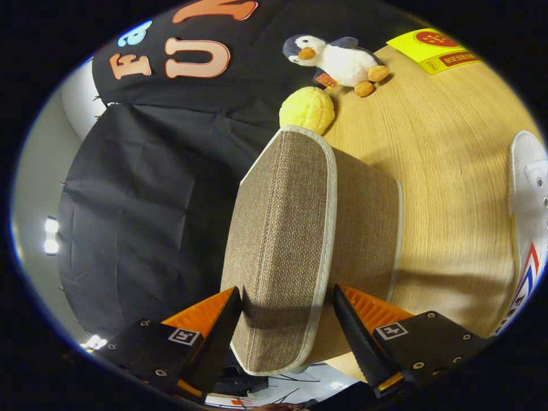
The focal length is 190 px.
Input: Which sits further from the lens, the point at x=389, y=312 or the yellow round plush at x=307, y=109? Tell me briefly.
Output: Looks like the yellow round plush at x=307, y=109.
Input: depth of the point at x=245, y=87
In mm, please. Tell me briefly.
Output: About 688 mm from the camera.
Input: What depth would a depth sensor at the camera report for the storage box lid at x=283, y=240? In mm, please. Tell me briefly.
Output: Around 120 mm.
